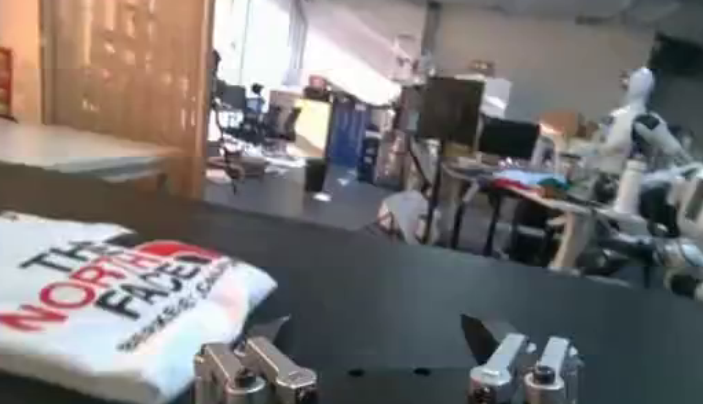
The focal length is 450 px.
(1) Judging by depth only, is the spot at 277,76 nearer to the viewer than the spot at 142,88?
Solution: No.
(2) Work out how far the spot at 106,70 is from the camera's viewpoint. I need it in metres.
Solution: The distance between the camera and the spot at 106,70 comes out to 1.60 meters.
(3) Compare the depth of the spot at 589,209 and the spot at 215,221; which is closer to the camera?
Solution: In the comparison between the spot at 589,209 and the spot at 215,221, the closer to the camera is the spot at 215,221.
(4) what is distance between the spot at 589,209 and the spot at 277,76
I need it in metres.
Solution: The segment joining the spot at 589,209 and the spot at 277,76 has a length of 4.66 meters.
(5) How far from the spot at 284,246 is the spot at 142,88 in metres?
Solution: Between the spot at 142,88 and the spot at 284,246, the distance is 1.28 meters.
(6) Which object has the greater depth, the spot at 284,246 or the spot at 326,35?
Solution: Looking at the spot at 284,246 and the spot at 326,35, the one further back is the spot at 326,35.
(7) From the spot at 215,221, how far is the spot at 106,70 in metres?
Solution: The actual distance between the spot at 215,221 and the spot at 106,70 is close to 1.24 meters.
